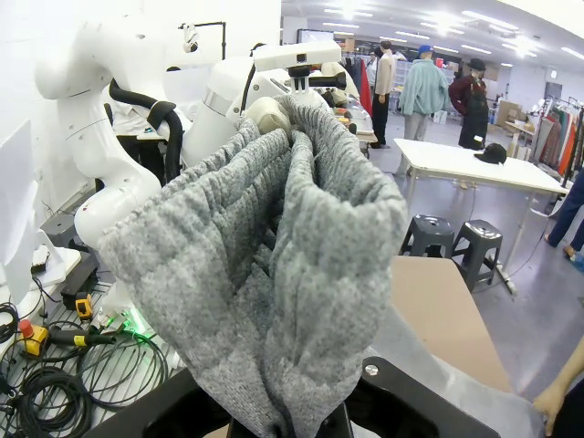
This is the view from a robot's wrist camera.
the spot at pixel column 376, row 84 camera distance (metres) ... 4.38
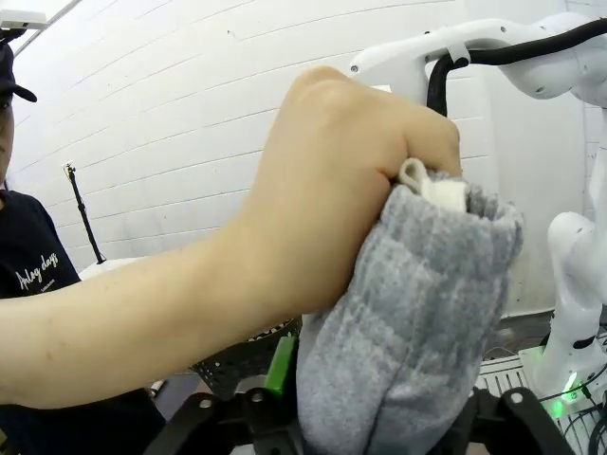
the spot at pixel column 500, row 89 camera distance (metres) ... 1.35
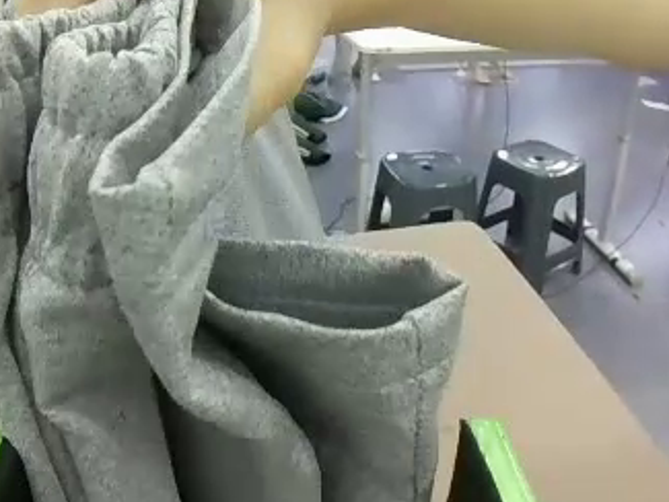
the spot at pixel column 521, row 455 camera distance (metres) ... 0.65
